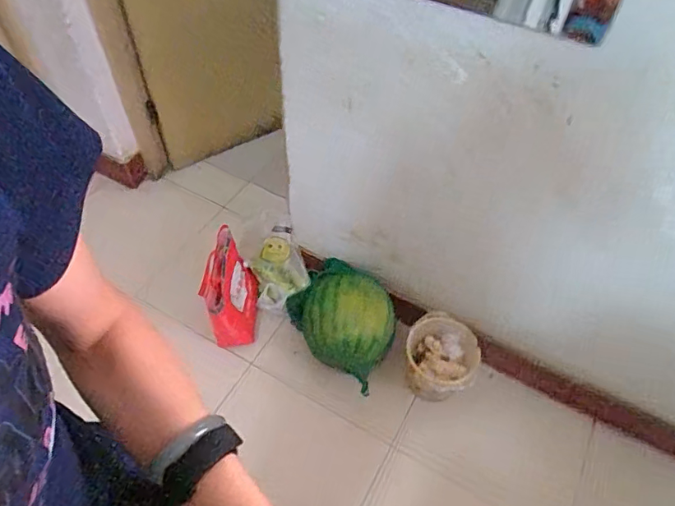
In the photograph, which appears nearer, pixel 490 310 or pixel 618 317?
pixel 618 317

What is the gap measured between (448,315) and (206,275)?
718mm

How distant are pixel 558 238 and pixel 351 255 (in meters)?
0.59

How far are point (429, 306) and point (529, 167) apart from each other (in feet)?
1.84

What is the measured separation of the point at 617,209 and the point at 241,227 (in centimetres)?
110.1

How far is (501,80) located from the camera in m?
0.93

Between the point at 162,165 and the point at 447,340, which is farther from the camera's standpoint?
the point at 162,165

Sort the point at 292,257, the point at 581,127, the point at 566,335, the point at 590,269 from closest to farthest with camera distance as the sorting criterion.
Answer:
the point at 581,127, the point at 590,269, the point at 566,335, the point at 292,257

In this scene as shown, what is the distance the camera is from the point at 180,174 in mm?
2013

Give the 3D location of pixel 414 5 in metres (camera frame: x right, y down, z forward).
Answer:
(0.136, -0.436, 0.867)

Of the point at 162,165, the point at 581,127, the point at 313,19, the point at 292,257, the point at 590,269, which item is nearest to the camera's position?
the point at 581,127

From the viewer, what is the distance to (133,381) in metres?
0.38

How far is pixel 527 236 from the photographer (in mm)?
1217

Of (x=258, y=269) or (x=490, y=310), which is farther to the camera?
(x=258, y=269)

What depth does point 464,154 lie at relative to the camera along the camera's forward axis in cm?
111.9

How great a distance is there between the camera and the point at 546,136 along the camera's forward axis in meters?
0.99

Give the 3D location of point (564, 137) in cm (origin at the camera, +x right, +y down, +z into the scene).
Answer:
(44.5, -22.7, 96.7)

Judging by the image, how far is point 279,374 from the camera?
148.1cm

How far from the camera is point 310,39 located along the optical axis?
3.550 ft

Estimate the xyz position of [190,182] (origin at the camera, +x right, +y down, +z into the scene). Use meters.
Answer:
(-0.592, -0.283, 1.981)

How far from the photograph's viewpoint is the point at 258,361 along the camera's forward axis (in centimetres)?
149.9

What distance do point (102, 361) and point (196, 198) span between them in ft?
5.25

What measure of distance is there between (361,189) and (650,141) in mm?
678
